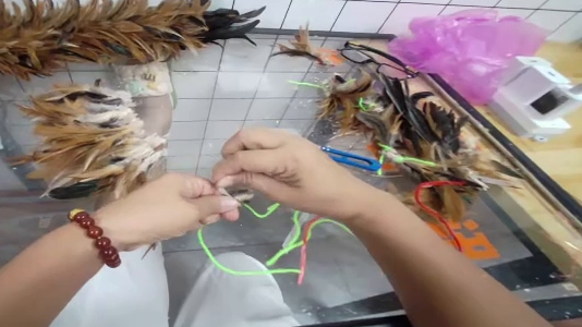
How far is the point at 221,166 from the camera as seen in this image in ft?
0.885

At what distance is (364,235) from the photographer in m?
0.286

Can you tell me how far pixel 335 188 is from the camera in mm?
272

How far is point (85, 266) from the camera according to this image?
203mm

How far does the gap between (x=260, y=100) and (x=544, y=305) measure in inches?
25.66

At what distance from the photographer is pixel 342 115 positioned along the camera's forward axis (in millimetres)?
478

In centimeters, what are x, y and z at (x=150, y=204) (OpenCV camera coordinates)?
(-10.1, 4.0, 23.4)

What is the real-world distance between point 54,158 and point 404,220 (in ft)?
1.024

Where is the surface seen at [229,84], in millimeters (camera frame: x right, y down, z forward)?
(-136, -230, 741)

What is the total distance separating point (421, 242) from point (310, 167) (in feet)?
0.359

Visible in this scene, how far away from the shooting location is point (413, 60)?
637 millimetres

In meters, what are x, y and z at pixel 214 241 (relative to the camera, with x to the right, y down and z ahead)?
(-0.239, 0.322, 1.064)

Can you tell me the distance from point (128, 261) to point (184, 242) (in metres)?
0.623

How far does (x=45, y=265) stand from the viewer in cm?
18.1

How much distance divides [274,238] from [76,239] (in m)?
1.083

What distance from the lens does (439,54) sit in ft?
1.934

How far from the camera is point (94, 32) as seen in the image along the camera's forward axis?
38.7 cm
